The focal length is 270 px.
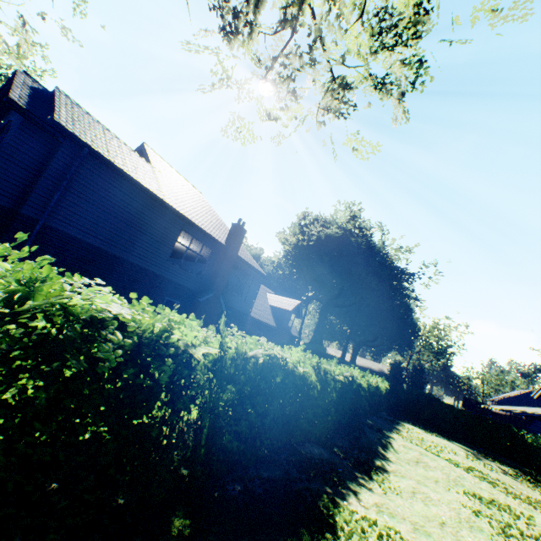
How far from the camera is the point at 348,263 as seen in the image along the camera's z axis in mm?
46375

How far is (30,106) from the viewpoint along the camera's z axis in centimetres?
945

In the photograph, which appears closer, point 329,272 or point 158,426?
point 158,426

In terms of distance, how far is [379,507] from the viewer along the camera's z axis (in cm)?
571

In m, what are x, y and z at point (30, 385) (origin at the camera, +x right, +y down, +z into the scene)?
(-3.17, 1.52, 3.57)

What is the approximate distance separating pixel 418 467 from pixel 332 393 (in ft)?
14.1

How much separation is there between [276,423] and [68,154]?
11.9 metres

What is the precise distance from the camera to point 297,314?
29.2 metres

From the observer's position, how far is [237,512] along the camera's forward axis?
3910mm

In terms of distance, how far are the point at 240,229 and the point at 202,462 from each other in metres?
14.7

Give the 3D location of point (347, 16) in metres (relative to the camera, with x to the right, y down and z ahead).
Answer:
(1.18, -3.89, 4.14)

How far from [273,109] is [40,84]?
36.7 feet

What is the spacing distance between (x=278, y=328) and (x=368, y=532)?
68.6ft

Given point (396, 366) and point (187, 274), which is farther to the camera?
point (396, 366)

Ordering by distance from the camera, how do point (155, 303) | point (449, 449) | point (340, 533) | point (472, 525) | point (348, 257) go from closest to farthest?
point (340, 533) < point (472, 525) < point (155, 303) < point (449, 449) < point (348, 257)

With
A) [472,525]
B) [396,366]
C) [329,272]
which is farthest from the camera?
[329,272]

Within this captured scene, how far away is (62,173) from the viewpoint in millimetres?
10227

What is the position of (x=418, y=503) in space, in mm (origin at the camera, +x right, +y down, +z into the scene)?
(3959, 6215, 7219)

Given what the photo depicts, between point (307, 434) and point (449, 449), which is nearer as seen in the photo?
point (307, 434)

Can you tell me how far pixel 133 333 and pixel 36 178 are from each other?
35.2 ft

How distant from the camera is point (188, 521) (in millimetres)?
3434

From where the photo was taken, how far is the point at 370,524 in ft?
15.9

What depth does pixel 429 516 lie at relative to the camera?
6.58 metres
